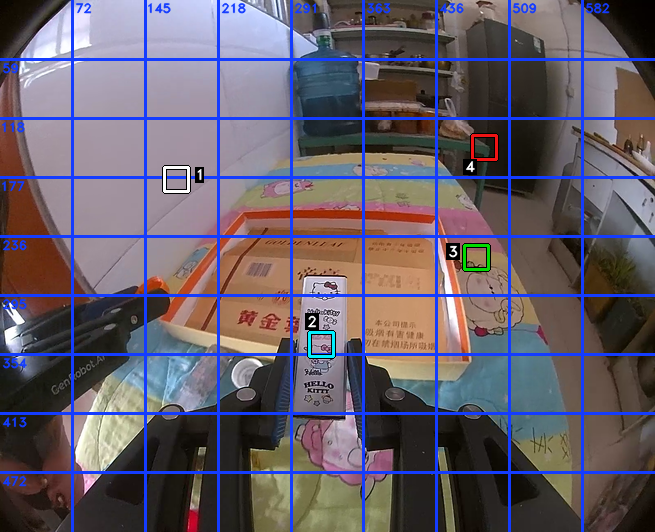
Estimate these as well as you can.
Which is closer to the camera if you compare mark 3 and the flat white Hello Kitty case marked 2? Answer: The flat white Hello Kitty case marked 2.
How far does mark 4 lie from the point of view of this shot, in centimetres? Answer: Approximately 77.6 cm.
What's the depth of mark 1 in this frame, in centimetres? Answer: Approximately 34.4 cm.
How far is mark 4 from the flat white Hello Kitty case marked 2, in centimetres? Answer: Approximately 109.7 cm.
